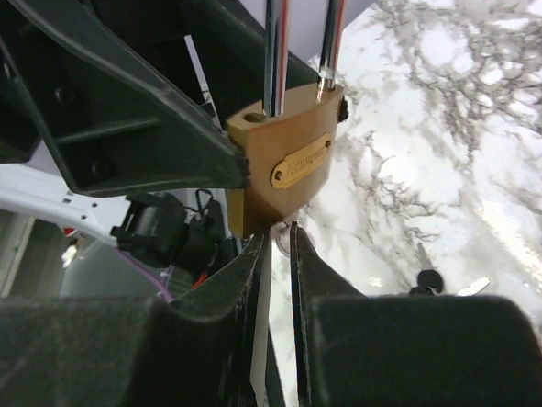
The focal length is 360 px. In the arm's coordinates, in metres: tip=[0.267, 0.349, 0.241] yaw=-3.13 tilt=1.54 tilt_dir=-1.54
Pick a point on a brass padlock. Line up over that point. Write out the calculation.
Brass padlock: pixel (286, 147)
Spot straight below the gripper: (281, 236)
Error right in the picture ≈ 0.027 m
Error up in the picture ≈ 0.010 m
Picture right, in the arm's axes = (cos(yaw), sin(yaw)) = (cos(-3.13), sin(-3.13)) = (-1.000, -0.012)
Picture up, in the arm's axes = (-sin(yaw), cos(yaw)) = (0.012, -1.000)
Move = error right * picture right + error up * picture up = 0.027 * (-1.000, -0.012) + 0.010 * (0.012, -1.000) = (-0.027, -0.010) m
Goal = tip + move = (0.267, 0.349) + (-0.027, -0.010) = (0.240, 0.339) m
Distance to move = sqrt((-0.027)^2 + (-0.010)^2) = 0.029 m
Lined up already (within 0.02 m)? 0.029 >= 0.02, so no
